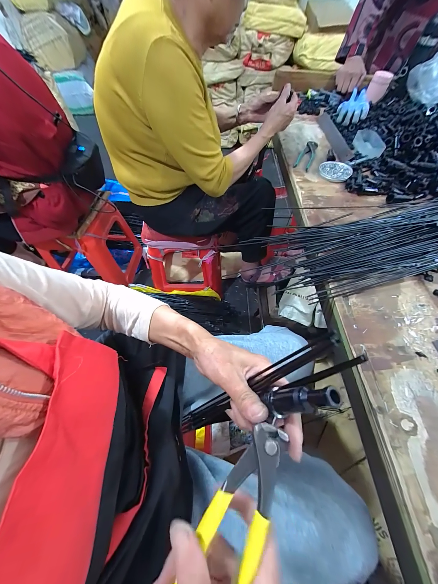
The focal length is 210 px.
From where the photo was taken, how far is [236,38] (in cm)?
136.3

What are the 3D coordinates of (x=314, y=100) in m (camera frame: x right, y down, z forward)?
(0.390, -0.787, 0.848)

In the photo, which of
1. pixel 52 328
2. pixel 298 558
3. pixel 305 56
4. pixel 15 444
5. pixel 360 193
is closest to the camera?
pixel 15 444

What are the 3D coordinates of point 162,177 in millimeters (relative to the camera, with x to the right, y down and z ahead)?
(-170, -346, 627)

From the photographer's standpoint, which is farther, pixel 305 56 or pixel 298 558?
pixel 305 56

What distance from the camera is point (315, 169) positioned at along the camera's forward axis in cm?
60.4

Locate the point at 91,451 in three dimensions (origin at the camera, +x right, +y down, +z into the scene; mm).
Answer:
(-118, 147, 191)

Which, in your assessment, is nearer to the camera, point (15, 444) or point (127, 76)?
point (15, 444)

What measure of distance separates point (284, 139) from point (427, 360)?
735 millimetres

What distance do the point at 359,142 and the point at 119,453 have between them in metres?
1.020

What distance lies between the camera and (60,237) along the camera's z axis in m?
0.794

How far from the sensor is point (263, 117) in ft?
2.221

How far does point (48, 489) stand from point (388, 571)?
1069mm

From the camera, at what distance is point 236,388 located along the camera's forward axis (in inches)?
7.96

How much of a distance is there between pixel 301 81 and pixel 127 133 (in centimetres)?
75.7

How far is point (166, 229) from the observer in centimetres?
78.4

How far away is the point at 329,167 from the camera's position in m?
0.598

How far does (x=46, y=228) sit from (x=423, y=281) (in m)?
1.097

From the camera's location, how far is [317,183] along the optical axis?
0.572 m

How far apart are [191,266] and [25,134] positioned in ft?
2.847

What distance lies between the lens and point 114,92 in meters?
0.481

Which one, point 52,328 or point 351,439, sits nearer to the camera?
point 52,328

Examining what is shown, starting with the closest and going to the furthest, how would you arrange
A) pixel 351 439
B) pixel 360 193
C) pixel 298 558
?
pixel 298 558 < pixel 360 193 < pixel 351 439
